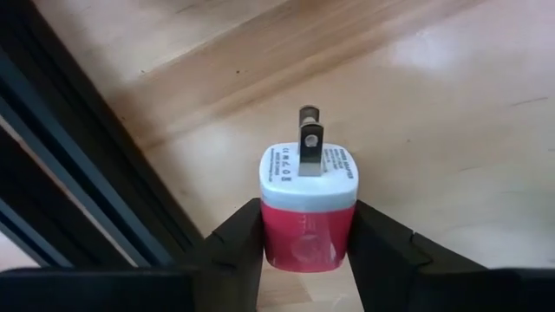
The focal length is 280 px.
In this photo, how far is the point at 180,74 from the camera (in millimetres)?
101

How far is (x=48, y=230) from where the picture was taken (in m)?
0.134

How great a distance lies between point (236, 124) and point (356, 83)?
0.151 feet

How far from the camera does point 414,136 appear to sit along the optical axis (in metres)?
0.098

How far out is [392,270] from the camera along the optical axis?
0.067m

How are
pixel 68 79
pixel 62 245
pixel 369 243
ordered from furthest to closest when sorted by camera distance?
pixel 62 245
pixel 68 79
pixel 369 243

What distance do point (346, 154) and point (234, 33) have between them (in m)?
0.054

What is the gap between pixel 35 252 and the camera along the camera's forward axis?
0.137 metres

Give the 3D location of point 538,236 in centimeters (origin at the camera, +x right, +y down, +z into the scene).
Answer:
(10.2, 3.1, 11.0)

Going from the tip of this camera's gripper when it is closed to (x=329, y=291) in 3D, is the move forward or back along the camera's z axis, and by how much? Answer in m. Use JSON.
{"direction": "forward", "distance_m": 0.036}

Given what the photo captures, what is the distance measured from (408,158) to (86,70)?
125mm

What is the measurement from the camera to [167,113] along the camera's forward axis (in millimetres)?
109

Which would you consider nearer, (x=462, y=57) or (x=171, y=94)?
(x=462, y=57)

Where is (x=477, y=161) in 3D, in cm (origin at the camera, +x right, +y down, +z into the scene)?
(7.0, 0.1, 9.9)

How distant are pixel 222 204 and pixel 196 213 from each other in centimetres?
1.5

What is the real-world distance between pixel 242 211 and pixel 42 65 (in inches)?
3.41

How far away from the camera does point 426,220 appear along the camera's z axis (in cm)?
11.5

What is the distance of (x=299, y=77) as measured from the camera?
0.311 feet

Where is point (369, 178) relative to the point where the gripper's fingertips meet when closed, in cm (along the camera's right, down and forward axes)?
(2.5, -1.1, 0.0)

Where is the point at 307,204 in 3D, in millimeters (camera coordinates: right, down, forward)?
(8, 13, 82)

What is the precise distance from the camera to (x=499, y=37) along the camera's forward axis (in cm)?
8.0

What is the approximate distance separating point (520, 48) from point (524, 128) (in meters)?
0.027

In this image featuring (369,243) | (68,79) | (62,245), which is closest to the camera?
(369,243)

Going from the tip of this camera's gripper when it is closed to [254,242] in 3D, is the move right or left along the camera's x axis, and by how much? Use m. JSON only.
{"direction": "left", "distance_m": 0.017}

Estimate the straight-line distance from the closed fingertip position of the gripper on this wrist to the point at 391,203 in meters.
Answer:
0.035

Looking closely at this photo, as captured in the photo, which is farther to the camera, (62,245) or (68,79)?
(62,245)
